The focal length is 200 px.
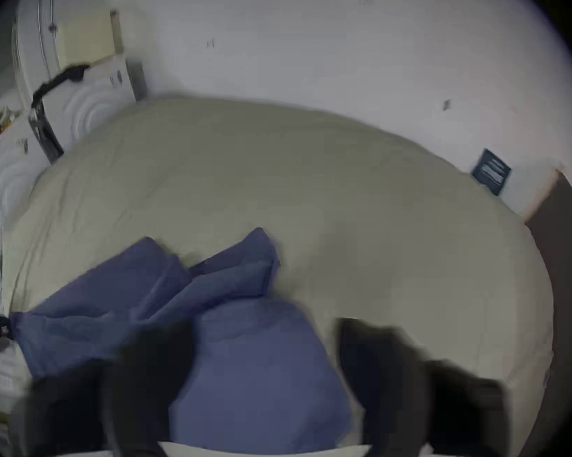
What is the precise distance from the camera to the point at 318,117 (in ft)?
1.884

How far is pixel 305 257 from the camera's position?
26.1 centimetres

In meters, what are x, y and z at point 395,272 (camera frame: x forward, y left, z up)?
(0.255, -0.160, -0.062)

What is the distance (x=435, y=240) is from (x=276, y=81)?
29.75 inches

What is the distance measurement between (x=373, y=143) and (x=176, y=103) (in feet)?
2.668

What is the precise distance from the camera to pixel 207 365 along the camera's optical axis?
0.165 meters

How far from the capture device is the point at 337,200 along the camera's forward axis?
0.331 meters

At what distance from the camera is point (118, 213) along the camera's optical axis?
0.916 feet

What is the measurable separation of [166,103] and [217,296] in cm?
94.0

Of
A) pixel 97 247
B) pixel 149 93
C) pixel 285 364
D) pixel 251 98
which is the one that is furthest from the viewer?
pixel 149 93

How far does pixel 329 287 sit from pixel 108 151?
2.347 feet

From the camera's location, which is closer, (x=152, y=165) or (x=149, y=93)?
(x=152, y=165)

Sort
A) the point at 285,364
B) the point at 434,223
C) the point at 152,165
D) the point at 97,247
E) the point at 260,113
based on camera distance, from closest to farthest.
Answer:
the point at 285,364, the point at 97,247, the point at 434,223, the point at 152,165, the point at 260,113

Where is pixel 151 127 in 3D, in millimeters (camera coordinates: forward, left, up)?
(505, 442, 346)

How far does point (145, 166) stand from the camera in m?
0.365

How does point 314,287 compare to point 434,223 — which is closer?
point 314,287

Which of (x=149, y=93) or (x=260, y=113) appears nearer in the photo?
(x=260, y=113)

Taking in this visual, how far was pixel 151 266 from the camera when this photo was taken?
22.1 cm

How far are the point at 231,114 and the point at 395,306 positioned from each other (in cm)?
65.6

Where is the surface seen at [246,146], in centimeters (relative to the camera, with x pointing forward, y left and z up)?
(42.3, 8.8, 19.0)

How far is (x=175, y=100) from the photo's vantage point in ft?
2.338

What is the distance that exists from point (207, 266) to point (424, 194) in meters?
0.452

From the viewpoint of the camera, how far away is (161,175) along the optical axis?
1.140 ft
